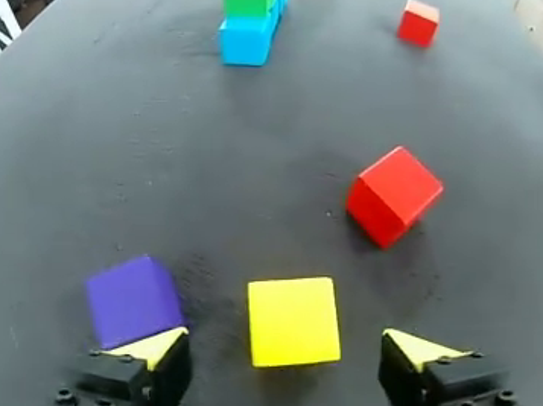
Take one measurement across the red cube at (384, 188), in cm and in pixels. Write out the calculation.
Actual size ≈ 3.1 cm
Opposite edges: (366, 170), (416, 220)
Size in pixels = sqrt((416 - 366)^2 + (220 - 170)^2) = 71 px
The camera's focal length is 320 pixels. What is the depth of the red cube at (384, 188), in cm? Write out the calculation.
Distance from the camera = focal length * actual size / size in pixels = 320 * 3.1 / 71 = 14.0 cm
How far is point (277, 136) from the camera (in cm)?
18.1
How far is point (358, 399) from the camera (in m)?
0.120
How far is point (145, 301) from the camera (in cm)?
11.0
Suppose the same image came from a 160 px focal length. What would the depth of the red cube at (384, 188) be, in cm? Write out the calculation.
Distance from the camera = focal length * actual size / size in pixels = 160 * 3.1 / 71 = 7.0 cm
